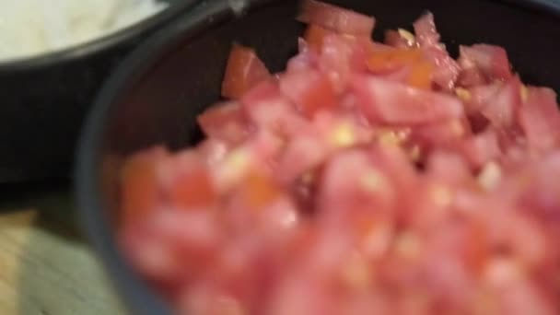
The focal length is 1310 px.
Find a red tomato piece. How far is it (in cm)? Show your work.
Position in the image: (402, 102)
Opposite edges: (355, 93), (462, 112)
Size in the image = √((462 − 355)² + (112 − 93)²) = 109 px
Real size ≈ 2.5 cm
Depth = focal length × real size ÷ size in the image = 1310 × 2.5 ÷ 109 = 30.0 cm
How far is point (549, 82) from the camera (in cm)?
32.6
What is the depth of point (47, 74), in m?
0.31
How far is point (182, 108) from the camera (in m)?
0.31
